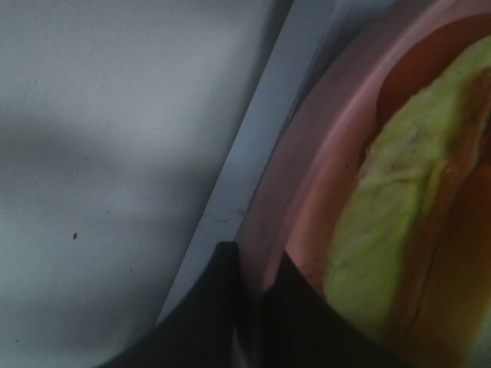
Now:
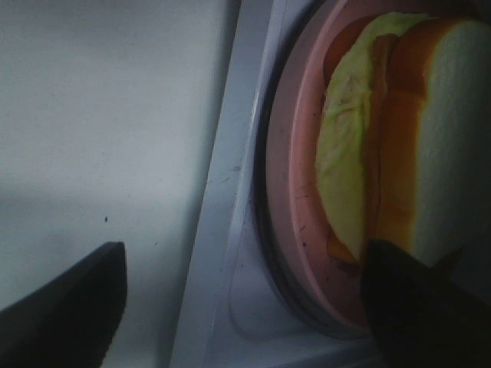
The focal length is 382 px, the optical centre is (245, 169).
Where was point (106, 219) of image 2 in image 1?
[74, 236]
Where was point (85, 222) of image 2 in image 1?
[48, 236]
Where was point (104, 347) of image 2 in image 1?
on the gripper
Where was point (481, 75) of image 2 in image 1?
out of view
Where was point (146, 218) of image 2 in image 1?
[124, 240]
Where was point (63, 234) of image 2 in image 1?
[18, 246]
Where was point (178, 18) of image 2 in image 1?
[208, 14]
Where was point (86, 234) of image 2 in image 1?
[47, 251]
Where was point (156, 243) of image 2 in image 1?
[130, 270]
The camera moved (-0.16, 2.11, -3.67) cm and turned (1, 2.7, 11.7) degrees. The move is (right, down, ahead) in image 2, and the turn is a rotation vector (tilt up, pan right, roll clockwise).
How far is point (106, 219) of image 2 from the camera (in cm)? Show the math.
In image 1: (74, 236)
Lens distortion: small
With the camera's turn undone = (74, 236) rotated by (-1, -2.7, -11.7) degrees = (70, 280)
Shift in y = 280 − 219 = 61 px
Pixels from centre = 280 − 169 = 111 px
Depth = (focal length × move down − pixels from centre × move ahead) / shift = (382 × 2.11 − 111 × (-3.67)) / 61 = (806.02 − (-407.37)) / 61 = 1213.39 / 61 = 19.9 cm
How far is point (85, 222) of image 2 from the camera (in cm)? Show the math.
In image 1: (48, 236)
Lens distortion: small
With the camera's turn undone = (48, 236) rotated by (-1, -2.7, -11.7) degrees = (43, 286)
Shift in y = 286 − 222 = 64 px
Pixels from centre = 286 − 169 = 117 px
Depth = (focal length × move down − pixels from centre × move ahead) / shift = (382 × 2.11 − 117 × (-3.67)) / 64 = (806.02 − (-429.39)) / 64 = 1235.41 / 64 = 19.3 cm
